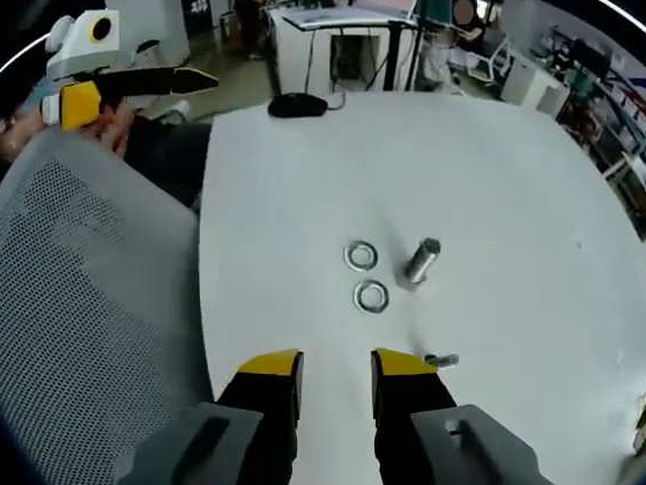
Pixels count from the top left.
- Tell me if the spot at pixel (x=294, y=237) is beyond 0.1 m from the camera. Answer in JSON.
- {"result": true}
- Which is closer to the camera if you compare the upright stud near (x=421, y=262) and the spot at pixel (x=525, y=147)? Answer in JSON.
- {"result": "upright stud near (x=421, y=262)"}
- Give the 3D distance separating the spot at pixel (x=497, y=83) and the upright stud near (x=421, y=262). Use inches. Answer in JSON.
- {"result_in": 145.7}
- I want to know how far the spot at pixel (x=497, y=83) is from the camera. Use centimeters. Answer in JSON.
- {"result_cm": 213.7}
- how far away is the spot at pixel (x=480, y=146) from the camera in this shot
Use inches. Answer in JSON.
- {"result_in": 14.9}
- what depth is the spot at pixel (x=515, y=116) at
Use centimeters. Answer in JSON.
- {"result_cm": 49.2}
